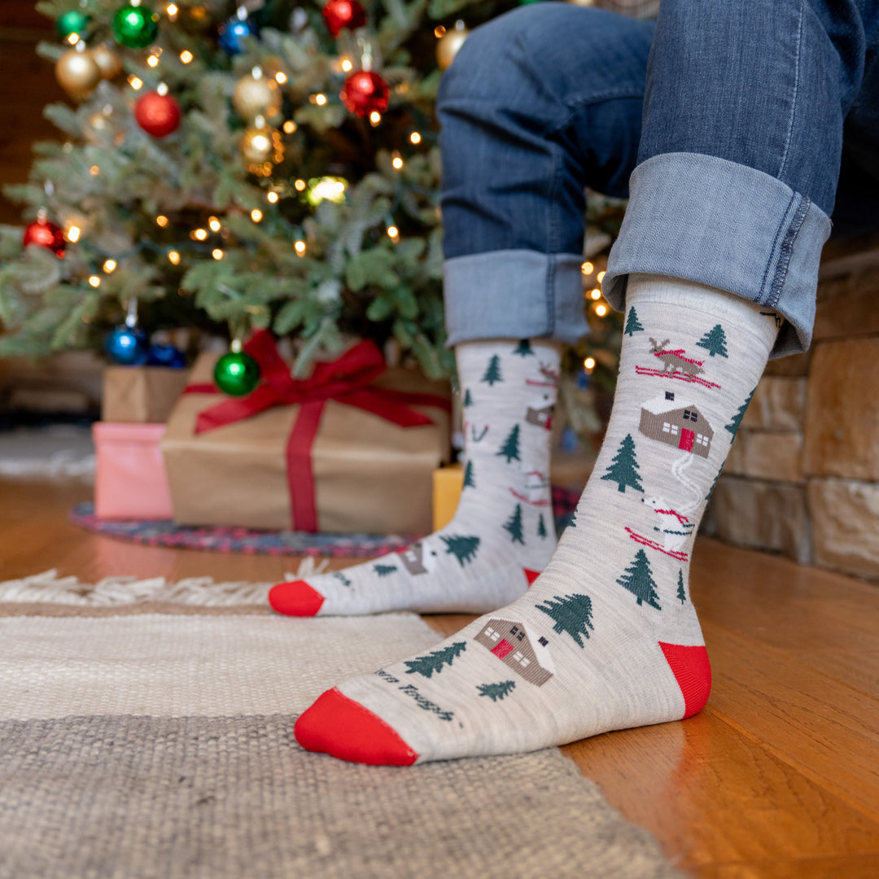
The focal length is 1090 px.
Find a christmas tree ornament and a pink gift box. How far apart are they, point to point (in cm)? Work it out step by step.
Christmas tree ornament: pixel (77, 72), depth ~ 135.7 cm
Pink gift box: pixel (130, 472), depth ~ 134.0 cm
Difference across the image ~ 50.5 cm
Depth difference = 135.7 - 134.0 = 1.7 cm
Total distance = sqrt(difference across the image**2 + depth difference**2) = sqrt(50.5**2 + 1.7**2) = 50.5 cm
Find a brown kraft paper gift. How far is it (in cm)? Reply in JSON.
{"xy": [341, 462], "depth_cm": 123.8}
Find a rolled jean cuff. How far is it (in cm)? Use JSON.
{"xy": [723, 238], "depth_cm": 73.3}
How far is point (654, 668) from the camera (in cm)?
75.8
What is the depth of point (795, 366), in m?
1.23
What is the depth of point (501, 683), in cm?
72.5
